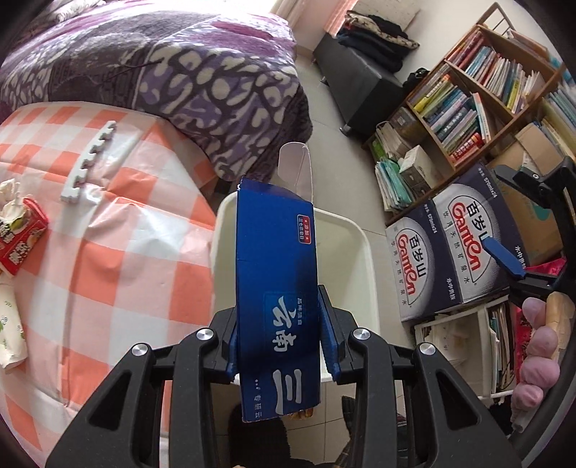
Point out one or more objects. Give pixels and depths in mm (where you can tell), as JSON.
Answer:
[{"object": "red snack box", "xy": [22, 238]}, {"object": "white toothed foam strip", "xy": [90, 162]}, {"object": "checked counter", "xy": [119, 252], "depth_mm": 173}, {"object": "blue carton", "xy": [275, 288], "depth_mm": 90}]

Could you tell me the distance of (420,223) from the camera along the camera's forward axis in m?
0.64

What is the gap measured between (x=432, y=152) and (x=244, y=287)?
41.50 inches

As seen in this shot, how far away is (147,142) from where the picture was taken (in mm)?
247

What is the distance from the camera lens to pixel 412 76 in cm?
66.6

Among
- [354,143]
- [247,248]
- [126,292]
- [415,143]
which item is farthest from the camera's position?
[354,143]

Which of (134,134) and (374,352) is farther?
(134,134)

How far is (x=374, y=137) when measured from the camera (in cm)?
95.5

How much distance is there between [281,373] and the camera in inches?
3.19

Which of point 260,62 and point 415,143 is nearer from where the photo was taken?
point 260,62

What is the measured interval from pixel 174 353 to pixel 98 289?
155 mm

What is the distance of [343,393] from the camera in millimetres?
454

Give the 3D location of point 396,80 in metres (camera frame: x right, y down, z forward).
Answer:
(0.573, -0.805, 0.807)

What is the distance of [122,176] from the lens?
21.0 centimetres

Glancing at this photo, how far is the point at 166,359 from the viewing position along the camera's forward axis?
0.214ft

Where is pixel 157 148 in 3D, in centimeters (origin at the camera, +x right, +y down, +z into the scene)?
(-17.4, -12.5, 25.2)

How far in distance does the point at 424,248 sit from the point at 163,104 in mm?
775

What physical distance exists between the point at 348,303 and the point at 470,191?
1.764 feet
